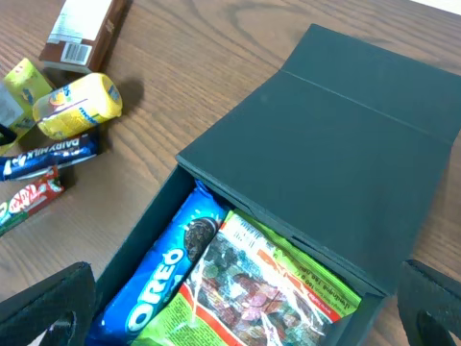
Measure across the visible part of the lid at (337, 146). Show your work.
Actual size ≈ 19.8 cm
Opposite edges: (239, 104), (434, 188)
Apparent size = sqrt((434 - 239)^2 + (188 - 104)^2) = 212 px
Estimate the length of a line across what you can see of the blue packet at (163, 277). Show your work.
Actual size ≈ 4.2 cm
Opposite edges: (142, 261), (177, 288)
Apparent size = sqrt((177 - 142)^2 + (288 - 261)^2) = 44 px
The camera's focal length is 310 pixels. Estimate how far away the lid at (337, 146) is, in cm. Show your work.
Distance = focal length * actual size / apparent size = 310 * 19.8 / 212 = 29.0 cm
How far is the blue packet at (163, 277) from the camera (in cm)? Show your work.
Distance = focal length * actual size / apparent size = 310 * 4.2 / 44 = 29.6 cm
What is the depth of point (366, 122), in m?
0.320
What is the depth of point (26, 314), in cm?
6.9
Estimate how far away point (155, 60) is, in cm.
42.5
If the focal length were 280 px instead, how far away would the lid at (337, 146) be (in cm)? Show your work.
Distance = focal length * actual size / apparent size = 280 * 19.8 / 212 = 26.2 cm
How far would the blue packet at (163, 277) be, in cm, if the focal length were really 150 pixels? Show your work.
Distance = focal length * actual size / apparent size = 150 * 4.2 / 44 = 14.3 cm
